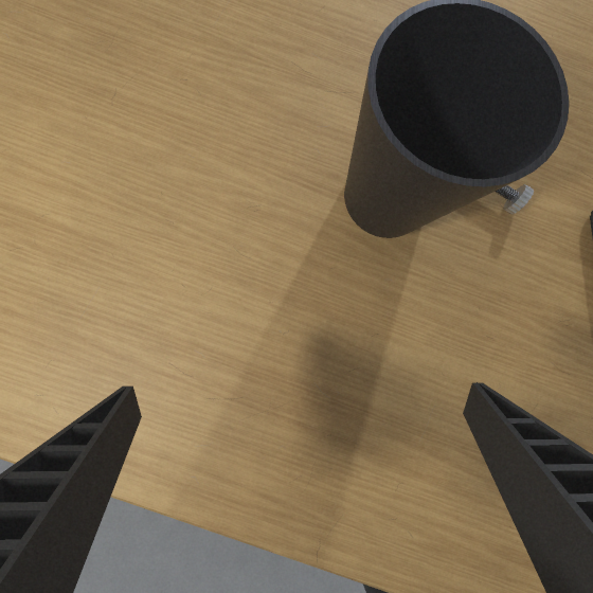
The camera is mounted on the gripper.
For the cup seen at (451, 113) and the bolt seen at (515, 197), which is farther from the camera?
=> bolt
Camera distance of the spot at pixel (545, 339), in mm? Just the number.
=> 239
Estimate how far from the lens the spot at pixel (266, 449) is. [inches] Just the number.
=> 9
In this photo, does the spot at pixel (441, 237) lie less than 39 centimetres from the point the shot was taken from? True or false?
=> true
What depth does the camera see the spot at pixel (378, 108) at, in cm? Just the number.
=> 14
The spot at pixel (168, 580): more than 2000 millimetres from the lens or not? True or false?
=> false
